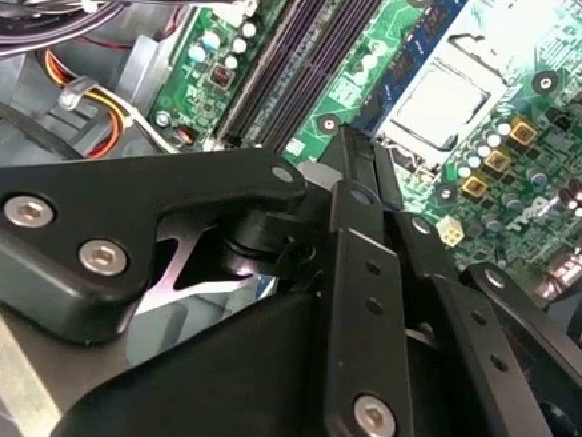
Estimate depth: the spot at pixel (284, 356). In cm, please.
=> 8 centimeters
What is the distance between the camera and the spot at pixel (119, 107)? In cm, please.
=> 26 centimeters
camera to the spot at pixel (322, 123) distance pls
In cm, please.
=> 27 centimeters
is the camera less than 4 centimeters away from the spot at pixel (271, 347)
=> No
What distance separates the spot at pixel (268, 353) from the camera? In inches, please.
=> 3 inches
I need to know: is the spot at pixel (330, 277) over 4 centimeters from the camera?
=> Yes
